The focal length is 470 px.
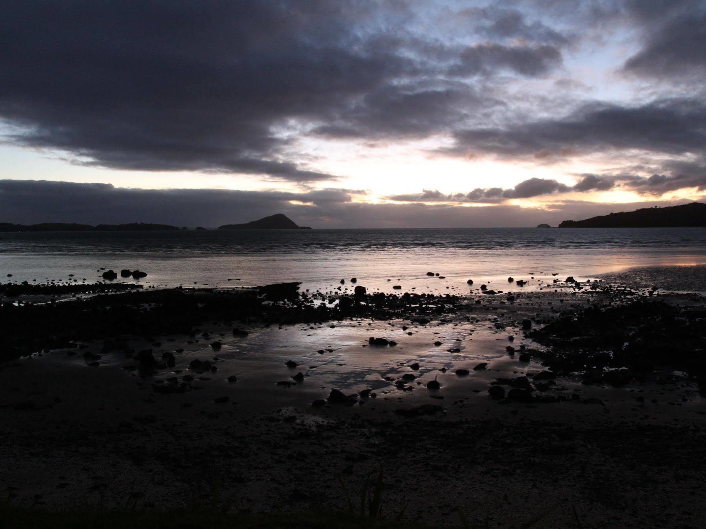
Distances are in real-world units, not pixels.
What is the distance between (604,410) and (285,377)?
8.44 m

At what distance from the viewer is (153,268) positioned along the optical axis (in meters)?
54.0

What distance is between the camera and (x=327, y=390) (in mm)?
12757

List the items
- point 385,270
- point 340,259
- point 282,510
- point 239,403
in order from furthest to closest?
point 340,259, point 385,270, point 239,403, point 282,510

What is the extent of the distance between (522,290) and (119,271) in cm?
4041

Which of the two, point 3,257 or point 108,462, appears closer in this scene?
point 108,462

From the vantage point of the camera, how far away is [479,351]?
1673 centimetres

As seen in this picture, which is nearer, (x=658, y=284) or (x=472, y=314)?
(x=472, y=314)

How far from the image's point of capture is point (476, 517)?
23.2 feet

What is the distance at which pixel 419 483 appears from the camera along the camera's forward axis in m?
8.03

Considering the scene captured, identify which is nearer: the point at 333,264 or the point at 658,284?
the point at 658,284

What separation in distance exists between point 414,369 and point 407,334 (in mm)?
5012

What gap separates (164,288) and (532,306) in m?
26.1

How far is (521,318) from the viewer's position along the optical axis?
22893 millimetres

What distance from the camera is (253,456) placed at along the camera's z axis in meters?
8.99

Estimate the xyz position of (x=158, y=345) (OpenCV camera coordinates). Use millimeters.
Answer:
(-7340, 3083, 17692)

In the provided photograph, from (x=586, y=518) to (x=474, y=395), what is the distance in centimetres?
518

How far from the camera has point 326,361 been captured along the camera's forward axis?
15.7 meters

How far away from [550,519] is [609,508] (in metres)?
1.01

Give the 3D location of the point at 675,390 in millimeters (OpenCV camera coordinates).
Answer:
(8460, 3313, 12434)

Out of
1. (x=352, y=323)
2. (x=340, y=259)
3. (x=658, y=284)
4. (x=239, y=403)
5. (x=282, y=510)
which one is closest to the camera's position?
(x=282, y=510)

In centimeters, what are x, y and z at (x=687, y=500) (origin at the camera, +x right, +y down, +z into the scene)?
(529, 374, 749)

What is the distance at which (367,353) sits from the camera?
16.6 meters
